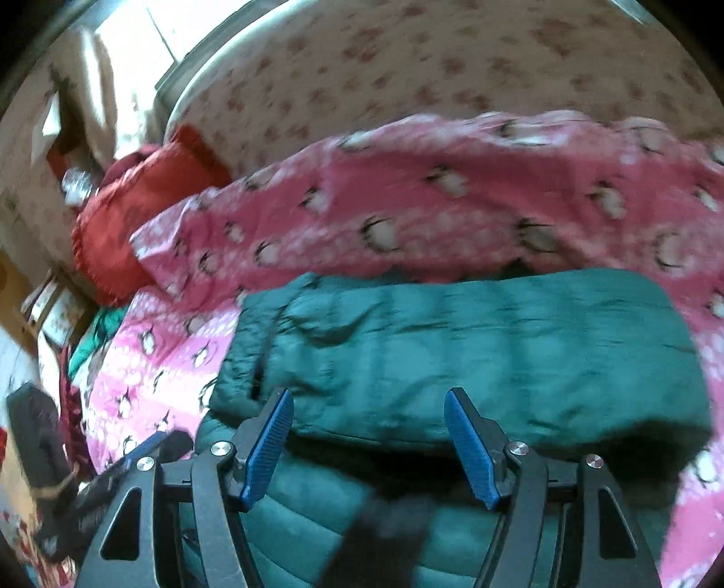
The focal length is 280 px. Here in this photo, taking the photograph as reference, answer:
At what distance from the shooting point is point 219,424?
0.243 m

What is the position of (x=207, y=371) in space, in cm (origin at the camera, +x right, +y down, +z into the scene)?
(-22.8, 7.4, 35.3)

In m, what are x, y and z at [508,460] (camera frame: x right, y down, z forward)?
(0.043, 0.042, 0.068)

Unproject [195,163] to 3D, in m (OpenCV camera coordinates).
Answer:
(-0.358, -0.331, 0.440)

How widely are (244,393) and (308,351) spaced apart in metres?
0.087

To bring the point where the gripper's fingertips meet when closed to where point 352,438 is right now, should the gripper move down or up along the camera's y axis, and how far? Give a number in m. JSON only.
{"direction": "down", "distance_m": 0.038}

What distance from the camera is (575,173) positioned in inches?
7.61

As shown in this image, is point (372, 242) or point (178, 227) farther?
point (178, 227)

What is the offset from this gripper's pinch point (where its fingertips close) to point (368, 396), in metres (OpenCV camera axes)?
(0.001, 0.011, 0.040)

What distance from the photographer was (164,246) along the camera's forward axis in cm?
41.8

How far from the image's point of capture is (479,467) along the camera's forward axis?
74 millimetres

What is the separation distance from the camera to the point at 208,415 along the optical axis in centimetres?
25.9

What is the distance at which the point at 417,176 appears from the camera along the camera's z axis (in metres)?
0.288

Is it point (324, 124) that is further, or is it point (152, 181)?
point (152, 181)

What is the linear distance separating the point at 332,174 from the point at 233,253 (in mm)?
252

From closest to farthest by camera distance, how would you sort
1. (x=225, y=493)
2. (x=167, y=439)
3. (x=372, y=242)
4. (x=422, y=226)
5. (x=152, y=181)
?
(x=225, y=493), (x=167, y=439), (x=422, y=226), (x=372, y=242), (x=152, y=181)

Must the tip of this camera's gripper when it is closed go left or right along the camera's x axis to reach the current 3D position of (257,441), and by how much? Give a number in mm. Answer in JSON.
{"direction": "left", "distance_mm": 35}

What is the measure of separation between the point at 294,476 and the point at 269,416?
13.0cm

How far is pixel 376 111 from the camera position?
0.286 m

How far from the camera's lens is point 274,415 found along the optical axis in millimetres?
94

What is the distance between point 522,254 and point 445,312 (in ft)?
0.511

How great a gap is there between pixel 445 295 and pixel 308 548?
219 mm

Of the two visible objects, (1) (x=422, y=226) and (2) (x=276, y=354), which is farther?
(1) (x=422, y=226)

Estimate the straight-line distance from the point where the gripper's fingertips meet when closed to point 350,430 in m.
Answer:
0.050

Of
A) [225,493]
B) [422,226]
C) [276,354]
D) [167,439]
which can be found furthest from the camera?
[422,226]

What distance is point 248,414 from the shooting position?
223mm

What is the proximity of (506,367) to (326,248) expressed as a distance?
0.992 feet
